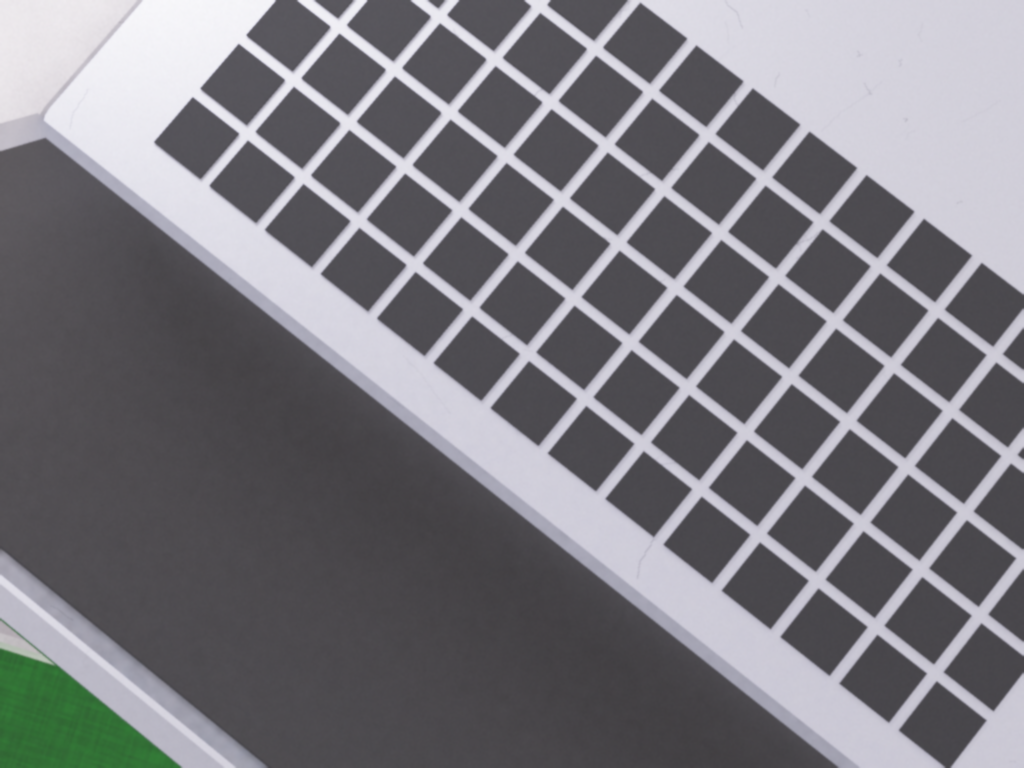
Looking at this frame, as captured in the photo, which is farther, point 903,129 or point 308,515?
point 903,129

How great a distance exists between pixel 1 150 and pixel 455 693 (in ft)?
0.649

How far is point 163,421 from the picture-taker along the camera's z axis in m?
0.677

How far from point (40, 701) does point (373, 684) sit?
0.915 meters

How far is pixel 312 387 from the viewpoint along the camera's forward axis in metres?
0.740

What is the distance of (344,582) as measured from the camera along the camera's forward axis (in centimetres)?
66.5

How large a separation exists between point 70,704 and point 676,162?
0.821 meters

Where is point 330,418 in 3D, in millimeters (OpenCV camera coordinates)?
(-45, 9, 731)

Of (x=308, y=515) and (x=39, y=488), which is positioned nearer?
(x=39, y=488)

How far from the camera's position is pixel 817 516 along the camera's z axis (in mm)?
758

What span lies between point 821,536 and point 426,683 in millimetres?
149

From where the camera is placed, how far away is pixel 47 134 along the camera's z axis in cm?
77.3

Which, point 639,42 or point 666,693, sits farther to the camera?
point 639,42

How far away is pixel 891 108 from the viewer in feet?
2.565

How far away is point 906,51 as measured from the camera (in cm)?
78.5

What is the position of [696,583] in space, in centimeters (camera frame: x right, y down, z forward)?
(4.7, 5.1, 75.6)

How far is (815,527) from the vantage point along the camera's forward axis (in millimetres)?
758
